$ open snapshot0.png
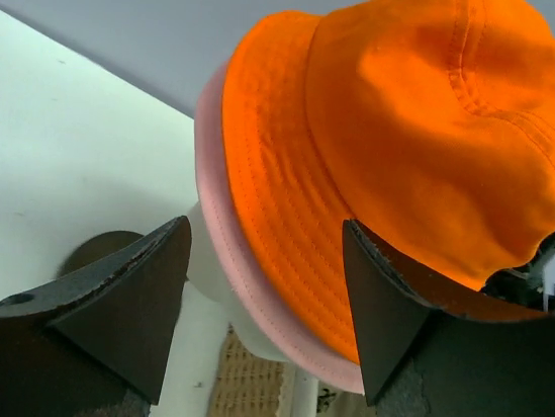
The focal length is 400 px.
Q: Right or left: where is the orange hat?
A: Right.
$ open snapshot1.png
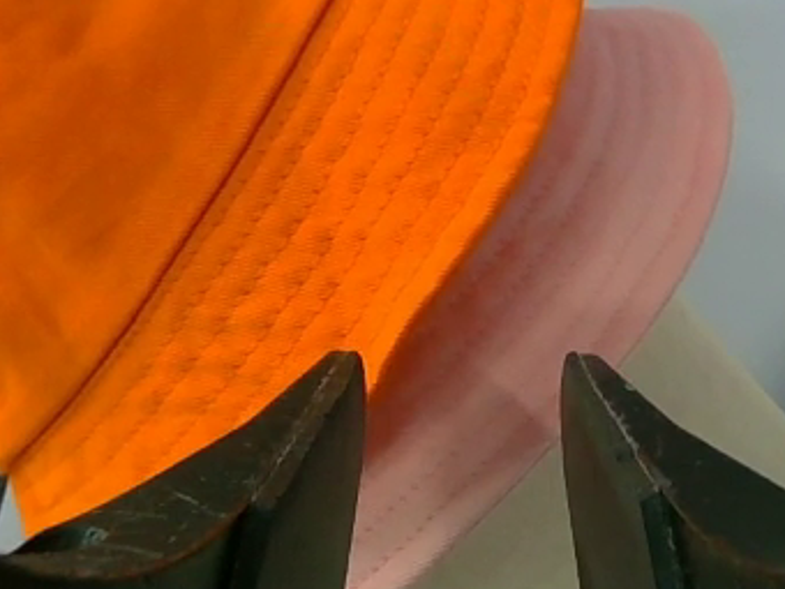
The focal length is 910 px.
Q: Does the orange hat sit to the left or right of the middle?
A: Left.
